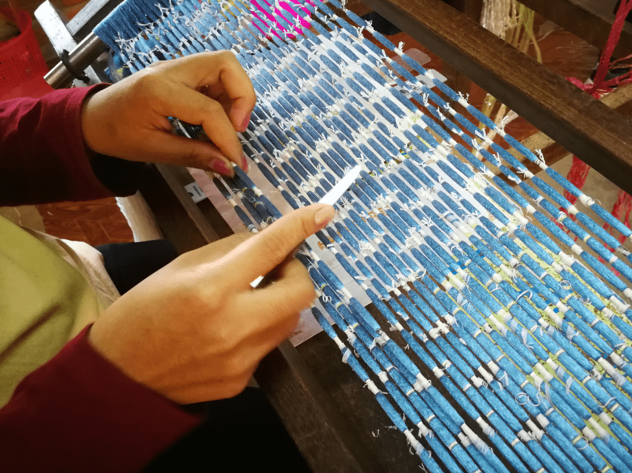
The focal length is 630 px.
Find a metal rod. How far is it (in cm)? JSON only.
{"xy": [76, 60], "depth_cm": 65.0}
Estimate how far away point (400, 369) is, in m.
0.418
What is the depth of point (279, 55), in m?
0.562
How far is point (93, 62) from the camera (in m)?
0.666
